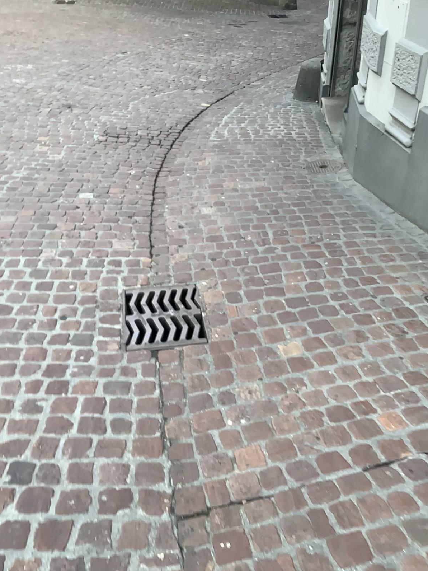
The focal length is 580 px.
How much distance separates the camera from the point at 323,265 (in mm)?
3004

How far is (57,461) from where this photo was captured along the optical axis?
1.88m

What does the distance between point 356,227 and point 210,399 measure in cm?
167

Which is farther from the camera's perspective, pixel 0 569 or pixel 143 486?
pixel 143 486

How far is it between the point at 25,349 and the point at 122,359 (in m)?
0.41

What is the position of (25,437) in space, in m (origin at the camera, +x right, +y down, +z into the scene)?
(-0.65, 0.52, 1.96)

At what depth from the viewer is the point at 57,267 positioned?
301 cm

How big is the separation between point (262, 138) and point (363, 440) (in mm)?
3479

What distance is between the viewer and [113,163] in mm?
4397

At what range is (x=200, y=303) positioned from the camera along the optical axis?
9.09 feet

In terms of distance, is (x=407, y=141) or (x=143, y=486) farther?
(x=407, y=141)

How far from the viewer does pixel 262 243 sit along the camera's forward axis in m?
3.24

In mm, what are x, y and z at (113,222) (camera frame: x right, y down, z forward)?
(-611, -386, 3511)

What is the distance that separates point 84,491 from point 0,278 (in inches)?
57.6

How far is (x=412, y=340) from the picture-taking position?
2.40 metres

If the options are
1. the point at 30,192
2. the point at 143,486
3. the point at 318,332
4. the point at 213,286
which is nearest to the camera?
the point at 143,486

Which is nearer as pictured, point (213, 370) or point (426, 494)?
point (426, 494)

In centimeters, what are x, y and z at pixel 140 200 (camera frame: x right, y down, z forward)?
(-48, -56, 380)

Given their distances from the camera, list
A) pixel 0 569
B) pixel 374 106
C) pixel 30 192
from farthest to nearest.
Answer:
pixel 30 192 > pixel 374 106 > pixel 0 569

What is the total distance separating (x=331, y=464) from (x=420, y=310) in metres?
1.02

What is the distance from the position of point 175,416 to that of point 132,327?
0.62 metres

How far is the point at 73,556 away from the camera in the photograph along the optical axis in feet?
5.20

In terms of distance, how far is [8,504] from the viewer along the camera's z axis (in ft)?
5.64
